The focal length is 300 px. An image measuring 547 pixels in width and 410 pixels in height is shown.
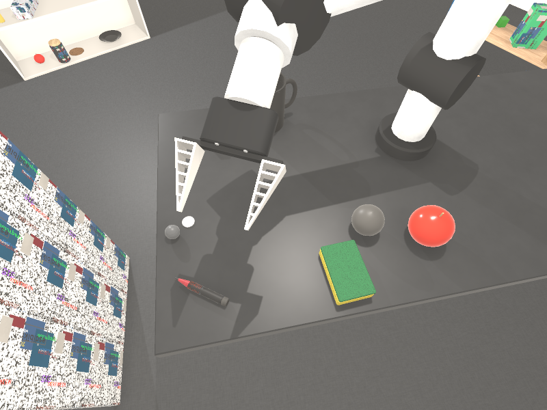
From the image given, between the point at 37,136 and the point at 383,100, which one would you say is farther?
the point at 37,136

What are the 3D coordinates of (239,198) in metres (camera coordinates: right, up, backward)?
(-0.067, 0.013, -0.592)

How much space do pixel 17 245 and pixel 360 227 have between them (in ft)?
2.483

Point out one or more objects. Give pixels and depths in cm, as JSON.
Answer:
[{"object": "ball", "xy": [368, 220], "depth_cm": 51.0}, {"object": "marker", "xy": [204, 292], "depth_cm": 48.0}, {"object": "coin", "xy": [188, 221], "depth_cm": 56.1}]

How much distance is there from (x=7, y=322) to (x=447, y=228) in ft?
2.869

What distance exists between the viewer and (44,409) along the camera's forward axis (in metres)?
0.696

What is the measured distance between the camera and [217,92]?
76.30 inches

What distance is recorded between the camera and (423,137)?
2.081 feet

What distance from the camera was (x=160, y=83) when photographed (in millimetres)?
1983

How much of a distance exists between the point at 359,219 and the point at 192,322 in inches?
12.62

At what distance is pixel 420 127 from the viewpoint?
0.597 meters

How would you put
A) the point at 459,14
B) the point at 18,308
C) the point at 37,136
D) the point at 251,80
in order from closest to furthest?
the point at 251,80 < the point at 459,14 < the point at 18,308 < the point at 37,136

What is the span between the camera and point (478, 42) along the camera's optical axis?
1.525 feet

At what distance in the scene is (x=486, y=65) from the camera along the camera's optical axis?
213.1 cm

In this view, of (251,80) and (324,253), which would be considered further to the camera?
(324,253)

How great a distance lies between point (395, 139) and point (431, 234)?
234 millimetres

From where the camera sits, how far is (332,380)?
3.562 feet

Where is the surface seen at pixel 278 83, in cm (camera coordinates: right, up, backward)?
(1.1, 26.5, -65.6)
